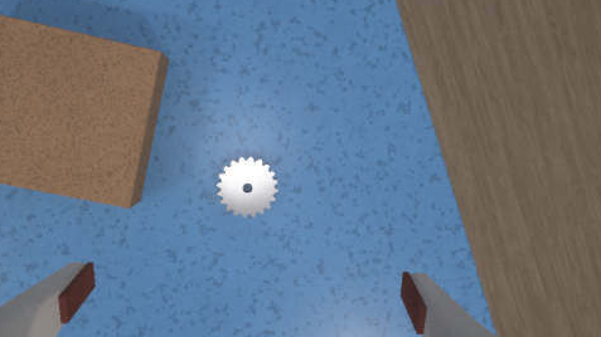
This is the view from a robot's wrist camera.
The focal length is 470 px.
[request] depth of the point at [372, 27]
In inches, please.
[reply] 16.2
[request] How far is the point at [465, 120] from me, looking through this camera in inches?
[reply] 46.4
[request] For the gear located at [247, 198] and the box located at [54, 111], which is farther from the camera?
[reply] gear
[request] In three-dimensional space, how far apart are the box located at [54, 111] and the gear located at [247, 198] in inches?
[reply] 6.5
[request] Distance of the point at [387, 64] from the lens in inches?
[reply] 16.4
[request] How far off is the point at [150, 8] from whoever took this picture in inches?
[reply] 15.2
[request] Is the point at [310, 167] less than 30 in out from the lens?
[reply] yes
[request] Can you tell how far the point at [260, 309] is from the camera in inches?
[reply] 16.5
